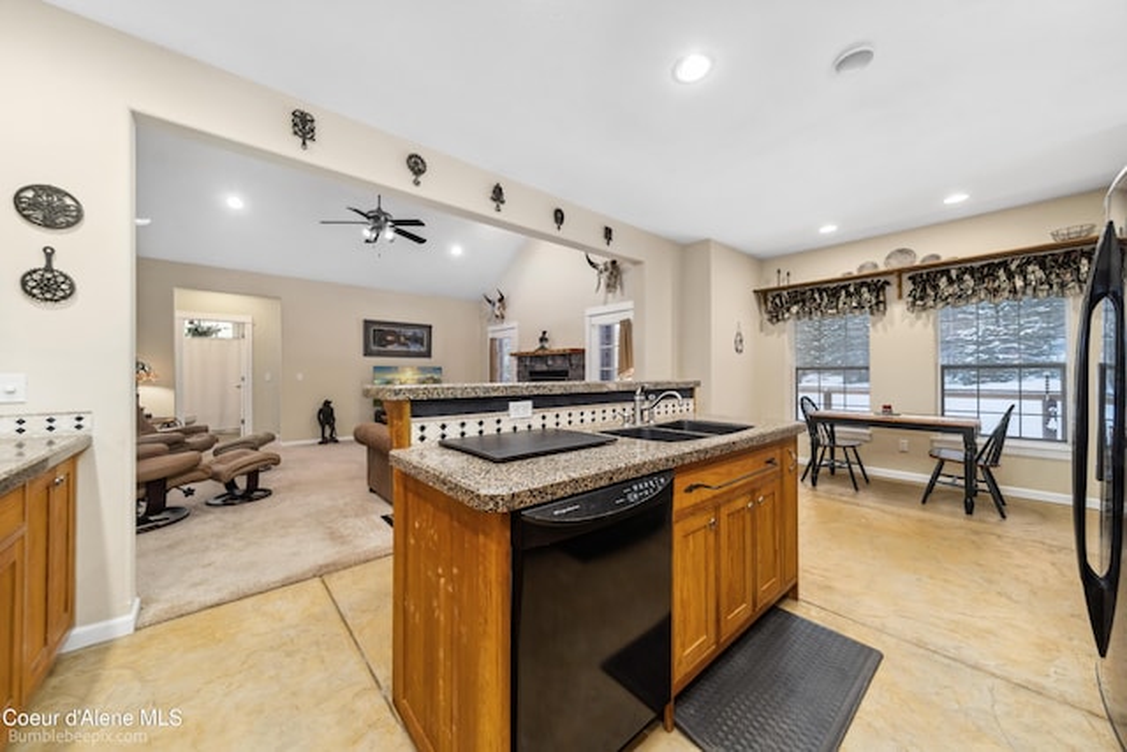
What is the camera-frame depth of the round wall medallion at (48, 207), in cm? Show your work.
Edges: (12, 197), (83, 218)
True span across the line of sight ≈ 31.4 cm
Span in pixels = √((83 - 12)² + (218 - 197)²) = 74 px
Focal length ≈ 420 px
Distance = focal length · true span / span in pixels = 420 · 31.4 / 74 = 178.2 cm
